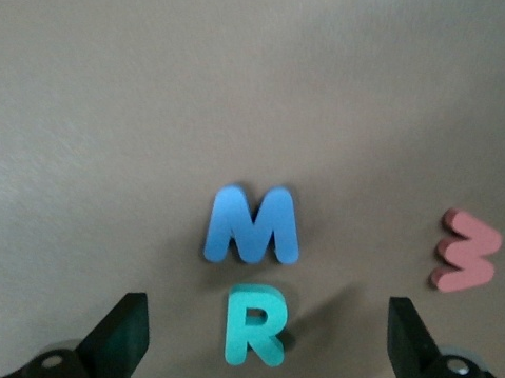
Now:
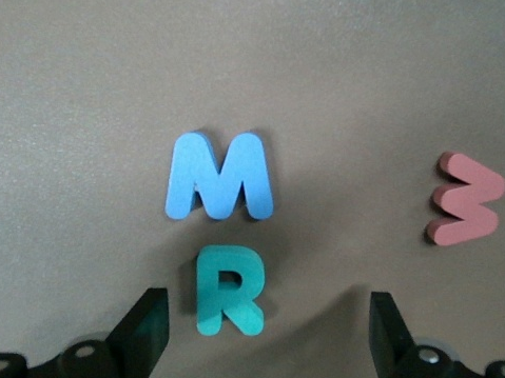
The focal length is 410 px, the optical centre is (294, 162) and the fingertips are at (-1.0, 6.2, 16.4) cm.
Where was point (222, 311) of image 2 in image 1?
[248, 343]
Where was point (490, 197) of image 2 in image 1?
[488, 250]
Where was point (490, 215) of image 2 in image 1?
[487, 266]
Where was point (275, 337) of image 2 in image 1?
[294, 368]
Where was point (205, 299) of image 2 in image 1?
[233, 332]
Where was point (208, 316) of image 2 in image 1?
[235, 348]
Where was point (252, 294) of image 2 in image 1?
[275, 329]
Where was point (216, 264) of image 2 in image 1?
[244, 302]
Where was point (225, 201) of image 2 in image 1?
[257, 247]
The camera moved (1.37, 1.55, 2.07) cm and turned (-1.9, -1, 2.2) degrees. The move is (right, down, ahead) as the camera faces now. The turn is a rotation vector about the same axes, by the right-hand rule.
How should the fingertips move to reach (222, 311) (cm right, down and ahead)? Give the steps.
Match in image 1: (248, 343)
Lens distortion: small
With the camera's turn undone = (248, 343) rotated by (1.9, 1, -2.2) degrees = (262, 328)
Shift in x = 262 - 222 = 40 px
Pixels from centre = 262 - 294 = -32 px
Depth = (focal length * move right - pixels from centre * move ahead) / shift = (410 * 1.37 - (-32) * 2.07) / 40 = (561.7 - (-66.24)) / 40 = 627.94 / 40 = 15.7 cm
Right of the camera = (x - centre x) * depth / focal length = (222 - 294) * 15.7 / 410 = -2.8 cm
Down from the camera = (y - centre y) * depth / focal length = (311 - 162) * 15.7 / 410 = 5.7 cm
From the fingertips = (right, down, depth) - fingertips = (-2.8, 5.7, 15.7) - (-1.0, 6.2, 16.4) = (-1.8, -0.5, -0.7) cm
Between the fingers? yes
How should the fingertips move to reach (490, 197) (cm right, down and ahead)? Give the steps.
Match in image 1: (488, 250)
Lens distortion: small
With the camera's turn undone = (488, 250) rotated by (1.9, 1, -2.2) degrees = (499, 229)
Shift in y = 229 - 197 = 32 px
Pixels from centre = 229 - 162 = 67 px
Depth = (focal length * move down - pixels from centre * move ahead) / shift = (410 * 1.55 - 67 * 2.07) / 32 = (635.5 - 138.69) / 32 = 496.81 / 32 = 15.5 cm
Right of the camera = (x - centre x) * depth / focal length = (490 - 294) * 15.5 / 410 = 7.4 cm
Down from the camera = (y - centre y) * depth / focal length = (197 - 162) * 15.5 / 410 = 1.3 cm
From the fingertips = (right, down, depth) - fingertips = (7.4, 1.3, 15.5) - (-1.0, 6.2, 16.4) = (8.4, -4.9, -0.9) cm
Between the fingers? no
